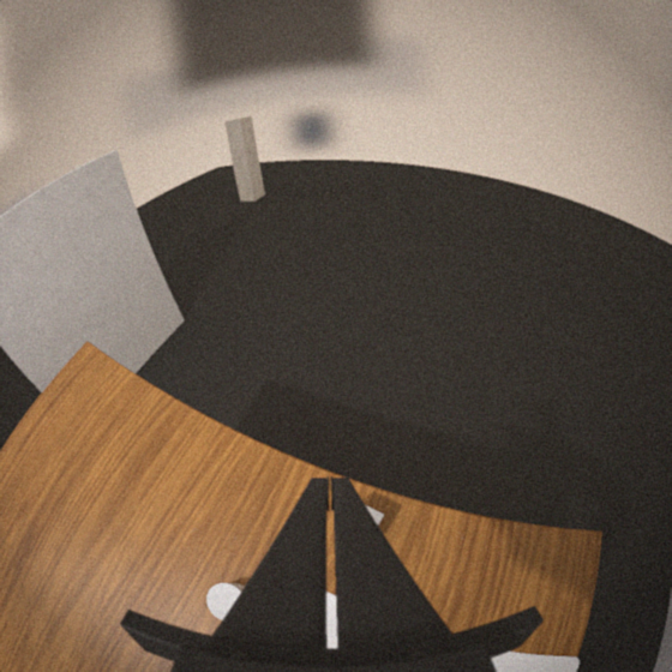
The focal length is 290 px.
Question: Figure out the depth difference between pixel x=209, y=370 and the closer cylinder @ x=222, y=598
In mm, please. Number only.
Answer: 1012

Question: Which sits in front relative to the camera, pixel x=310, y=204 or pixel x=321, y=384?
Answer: pixel x=321, y=384

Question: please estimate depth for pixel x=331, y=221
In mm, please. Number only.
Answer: 2153

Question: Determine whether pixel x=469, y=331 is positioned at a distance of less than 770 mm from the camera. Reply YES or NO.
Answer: NO.

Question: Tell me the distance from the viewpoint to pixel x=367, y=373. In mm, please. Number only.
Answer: 1109

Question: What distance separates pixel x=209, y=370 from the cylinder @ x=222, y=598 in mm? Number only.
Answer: 1109

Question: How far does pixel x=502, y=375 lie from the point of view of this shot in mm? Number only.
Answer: 1047

